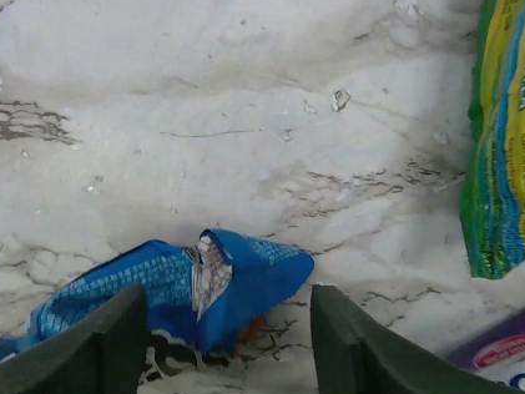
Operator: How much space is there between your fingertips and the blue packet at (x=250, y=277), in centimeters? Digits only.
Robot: 1
